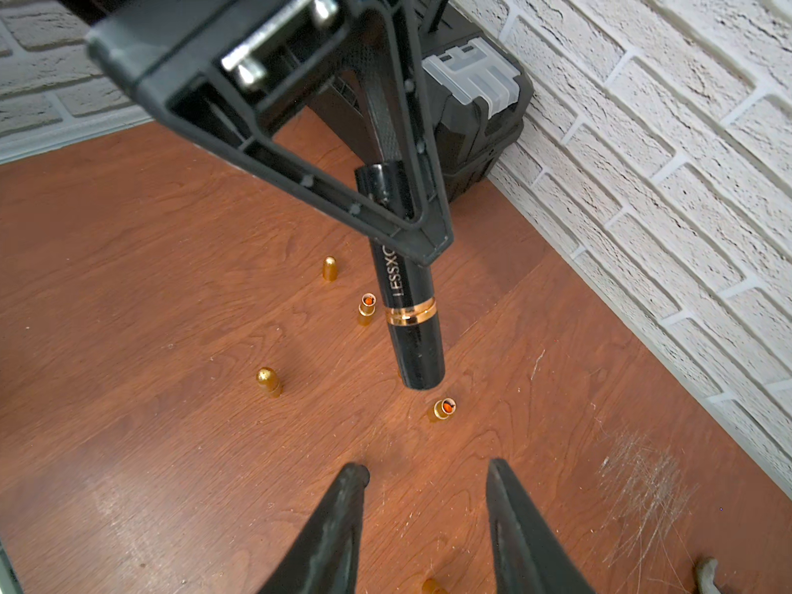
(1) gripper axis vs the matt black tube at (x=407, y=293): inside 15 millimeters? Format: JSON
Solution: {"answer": false}
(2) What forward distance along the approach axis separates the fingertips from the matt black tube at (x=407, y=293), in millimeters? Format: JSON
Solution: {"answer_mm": 46}
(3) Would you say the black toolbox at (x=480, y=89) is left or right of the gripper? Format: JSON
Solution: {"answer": "right"}
